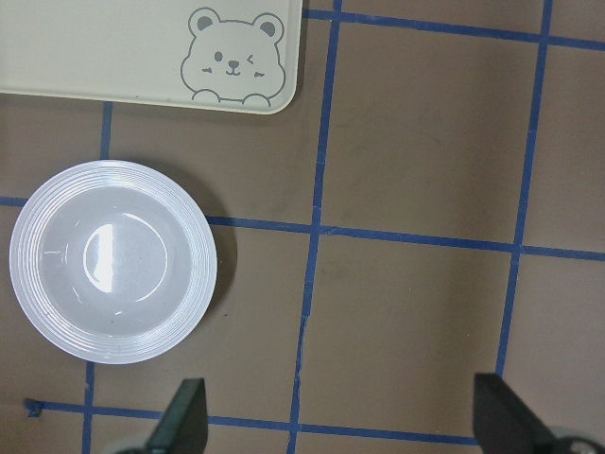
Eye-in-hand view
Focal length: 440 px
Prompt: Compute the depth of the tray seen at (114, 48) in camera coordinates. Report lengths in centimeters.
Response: I'd say 48.5 cm.

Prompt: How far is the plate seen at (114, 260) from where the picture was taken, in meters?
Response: Roughly 0.503 m from the viewpoint.

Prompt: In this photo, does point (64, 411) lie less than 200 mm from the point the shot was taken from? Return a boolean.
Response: false

